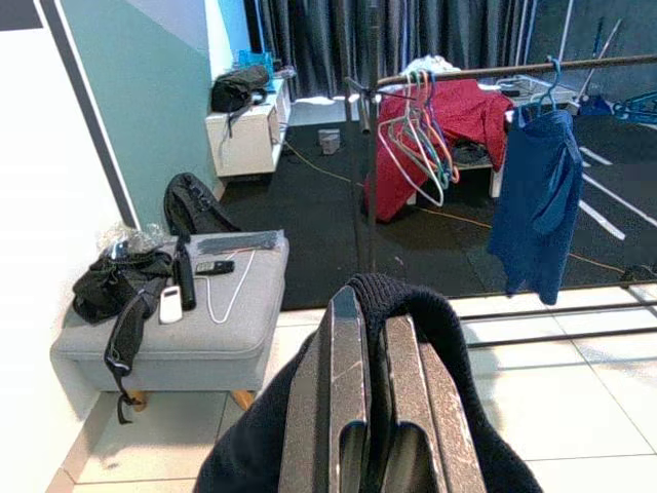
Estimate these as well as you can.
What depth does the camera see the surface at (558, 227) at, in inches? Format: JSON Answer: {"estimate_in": 37.3}
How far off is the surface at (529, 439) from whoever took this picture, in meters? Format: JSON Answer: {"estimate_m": 1.043}
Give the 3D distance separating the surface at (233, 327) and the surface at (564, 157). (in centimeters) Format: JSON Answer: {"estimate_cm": 80.6}
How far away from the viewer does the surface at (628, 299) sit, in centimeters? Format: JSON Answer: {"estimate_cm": 146.5}
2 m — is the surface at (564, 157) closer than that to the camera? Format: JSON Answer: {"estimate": true}
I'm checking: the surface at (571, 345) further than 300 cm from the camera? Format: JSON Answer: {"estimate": false}
